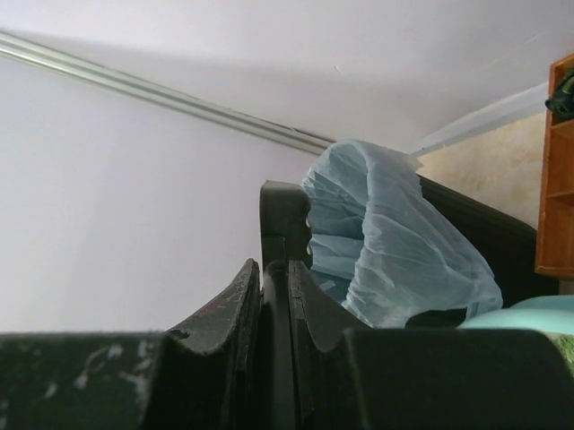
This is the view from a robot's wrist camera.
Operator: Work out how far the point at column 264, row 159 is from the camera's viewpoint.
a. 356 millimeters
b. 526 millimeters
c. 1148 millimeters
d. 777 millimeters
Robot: d
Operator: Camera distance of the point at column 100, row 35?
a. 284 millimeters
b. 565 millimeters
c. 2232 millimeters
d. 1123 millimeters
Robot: b
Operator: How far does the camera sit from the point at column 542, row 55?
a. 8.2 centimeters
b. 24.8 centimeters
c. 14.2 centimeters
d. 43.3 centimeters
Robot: d
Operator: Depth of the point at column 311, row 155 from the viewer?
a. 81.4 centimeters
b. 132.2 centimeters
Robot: a
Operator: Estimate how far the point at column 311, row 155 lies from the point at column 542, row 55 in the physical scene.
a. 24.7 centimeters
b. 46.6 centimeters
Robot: b
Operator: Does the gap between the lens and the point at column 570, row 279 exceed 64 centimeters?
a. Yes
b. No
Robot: b
